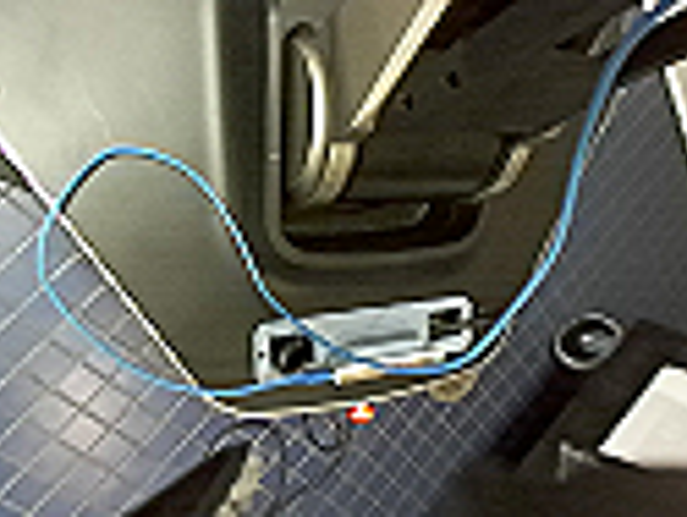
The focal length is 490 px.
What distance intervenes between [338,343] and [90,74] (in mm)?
274

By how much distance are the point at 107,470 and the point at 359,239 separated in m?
0.533

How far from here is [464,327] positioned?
47.6 cm

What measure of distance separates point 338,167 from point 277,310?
13.2cm

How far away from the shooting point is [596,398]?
0.893 meters

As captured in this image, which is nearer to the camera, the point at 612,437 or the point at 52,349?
the point at 52,349

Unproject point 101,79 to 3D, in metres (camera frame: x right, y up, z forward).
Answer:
(-0.162, 0.120, 0.323)

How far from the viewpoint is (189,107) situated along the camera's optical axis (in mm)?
349

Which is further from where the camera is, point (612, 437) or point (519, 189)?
point (612, 437)

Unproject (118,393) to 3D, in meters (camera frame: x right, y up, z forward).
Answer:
(-0.314, -0.187, 0.662)

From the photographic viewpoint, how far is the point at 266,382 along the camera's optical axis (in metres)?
0.387

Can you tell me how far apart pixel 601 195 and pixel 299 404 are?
87.6 centimetres

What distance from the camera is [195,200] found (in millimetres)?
352

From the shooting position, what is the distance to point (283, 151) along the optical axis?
35.1 cm

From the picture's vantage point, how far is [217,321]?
366 millimetres

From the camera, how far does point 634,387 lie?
0.873 m

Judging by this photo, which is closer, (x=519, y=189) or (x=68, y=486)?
(x=519, y=189)
